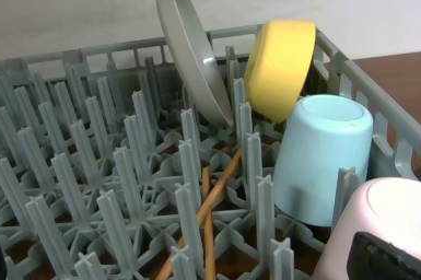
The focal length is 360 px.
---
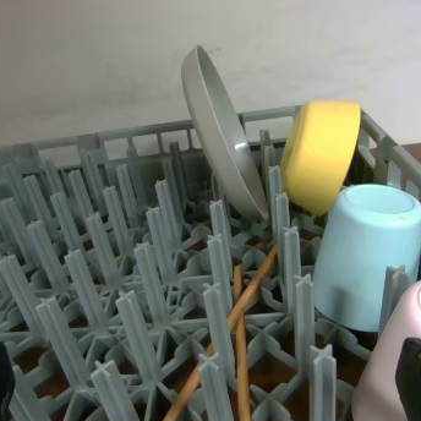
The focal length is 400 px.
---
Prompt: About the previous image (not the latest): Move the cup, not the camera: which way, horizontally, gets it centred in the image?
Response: Left

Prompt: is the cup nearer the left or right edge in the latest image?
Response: Right

